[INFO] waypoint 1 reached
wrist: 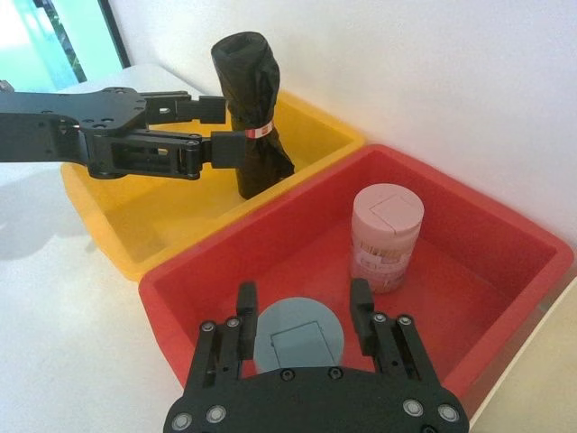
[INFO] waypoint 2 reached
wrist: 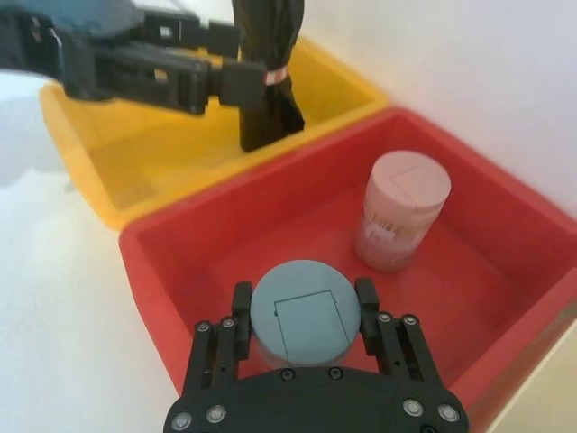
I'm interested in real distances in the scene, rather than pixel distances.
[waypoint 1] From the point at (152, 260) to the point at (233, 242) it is 2.2 inches.
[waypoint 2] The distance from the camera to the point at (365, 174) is 12.5 inches.
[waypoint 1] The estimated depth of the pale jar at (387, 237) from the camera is 9.5 inches.
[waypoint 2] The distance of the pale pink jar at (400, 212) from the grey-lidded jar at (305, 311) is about 3.6 inches.
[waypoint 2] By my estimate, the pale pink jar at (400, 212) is 8.4 inches from the camera.
